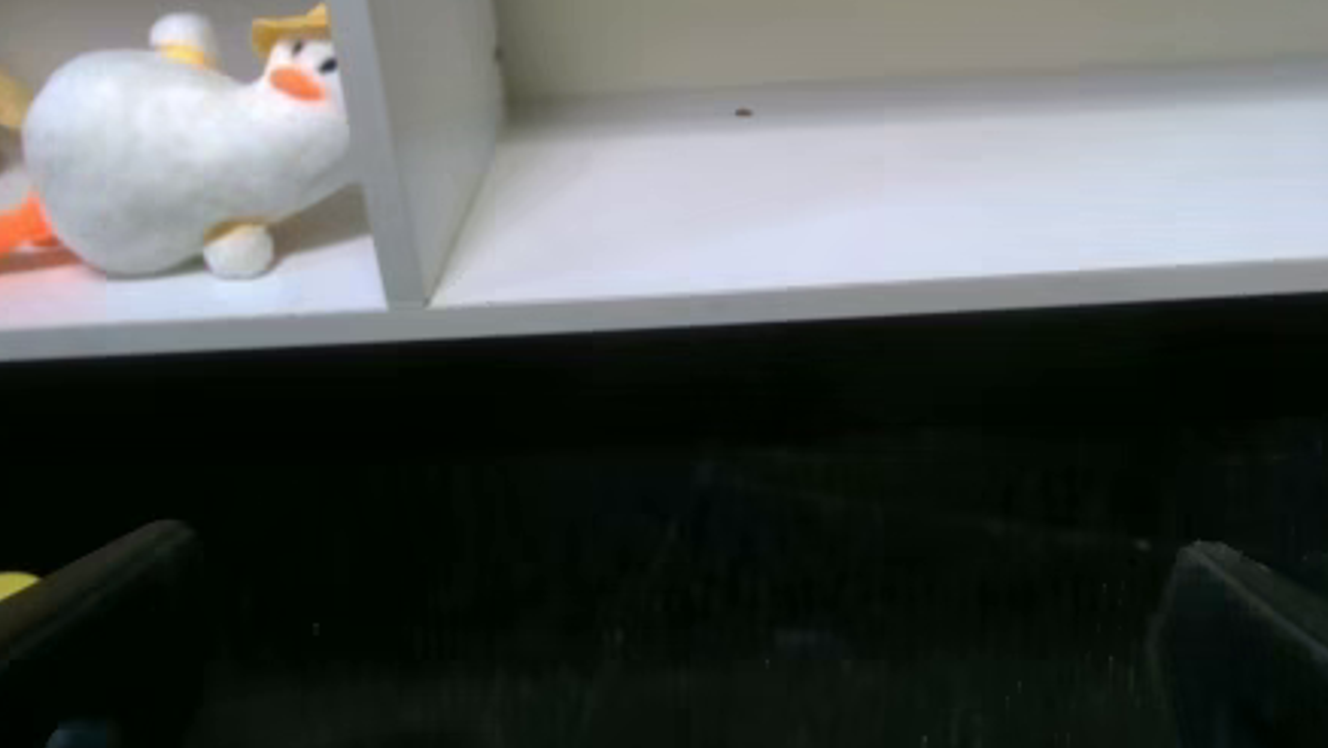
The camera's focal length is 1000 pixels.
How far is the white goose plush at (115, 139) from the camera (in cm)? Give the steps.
Actual span ≈ 7.4 cm
Edges: (110, 53), (123, 275)
Span in pixels = √((123 - 110)² + (275 - 53)²) = 222 px
Distance = focal length · actual span / span in pixels = 1000 · 7.4 / 222 = 33.3 cm
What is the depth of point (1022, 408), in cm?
38.9
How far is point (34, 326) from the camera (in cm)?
31.5
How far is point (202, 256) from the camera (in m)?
0.34
